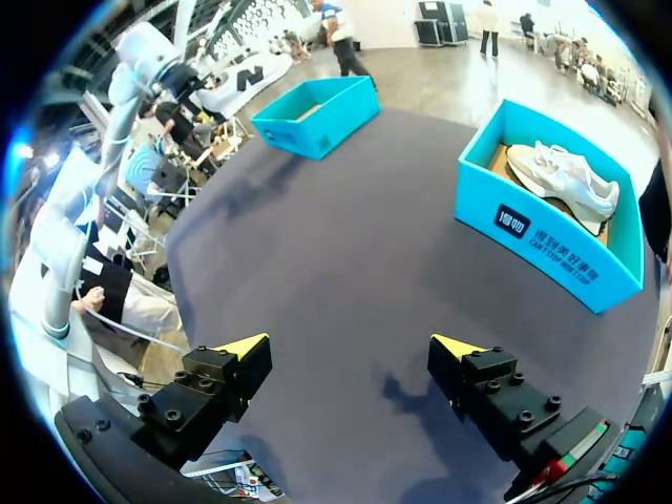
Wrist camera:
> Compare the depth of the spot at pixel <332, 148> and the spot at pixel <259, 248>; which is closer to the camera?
The spot at pixel <259, 248>.
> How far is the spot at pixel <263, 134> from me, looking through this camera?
Roughly 70.5 cm.
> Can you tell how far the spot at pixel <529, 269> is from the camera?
Roughly 29.4 cm.
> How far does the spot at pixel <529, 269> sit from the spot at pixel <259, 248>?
Roughly 58.2 cm.
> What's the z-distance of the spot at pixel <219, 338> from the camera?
Roughly 43.5 cm.
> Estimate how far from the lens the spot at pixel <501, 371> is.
Roughly 6.2 cm.
